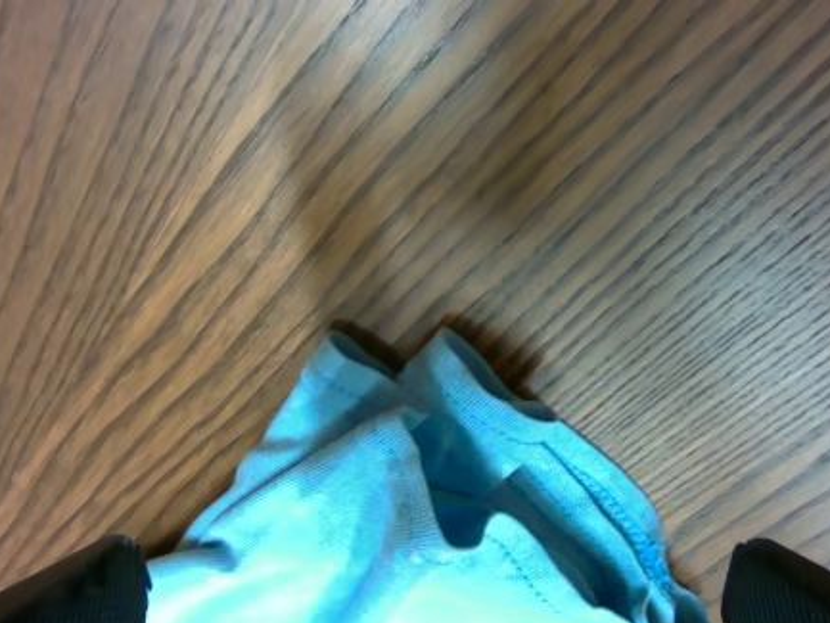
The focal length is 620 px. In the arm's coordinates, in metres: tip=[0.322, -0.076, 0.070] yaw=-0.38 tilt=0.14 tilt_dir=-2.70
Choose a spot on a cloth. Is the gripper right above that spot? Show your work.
Cloth: at (426, 553)
Where the gripper would land: (462, 349)
Offset right in the image: about -0.007 m
Offset up in the image: about -0.051 m
Image right, in the arm's axes = (cos(yaw), sin(yaw)) = (cos(-0.38), sin(-0.38)) = (0.929, -0.371)
Image up, in the arm's axes = (-sin(yaw), cos(yaw)) = (0.371, 0.929)
Move = offset right * image right + offset up * image up = -0.007 * (0.929, -0.371) + (-0.051) * (0.371, 0.929) = (-0.025, -0.045) m
Target = tip + move = (0.322, -0.076) + (-0.025, -0.045) = (0.297, -0.121) m
Distance to move = sqrt((-0.025)^2 + (-0.045)^2) = 0.051 m
Lined up (within 0.02 m)? 0.051 >= 0.02, so no
